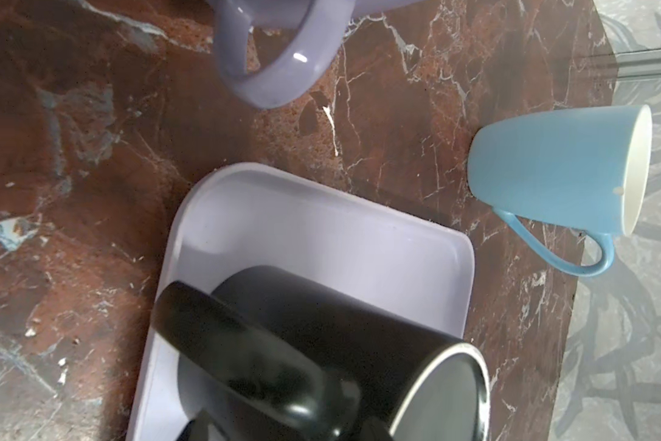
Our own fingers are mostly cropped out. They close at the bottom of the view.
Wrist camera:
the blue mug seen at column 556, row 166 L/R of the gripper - right
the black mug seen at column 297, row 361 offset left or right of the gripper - right by 0.3 cm
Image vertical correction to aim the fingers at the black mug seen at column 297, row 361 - up
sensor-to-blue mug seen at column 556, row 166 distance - 27.9 cm
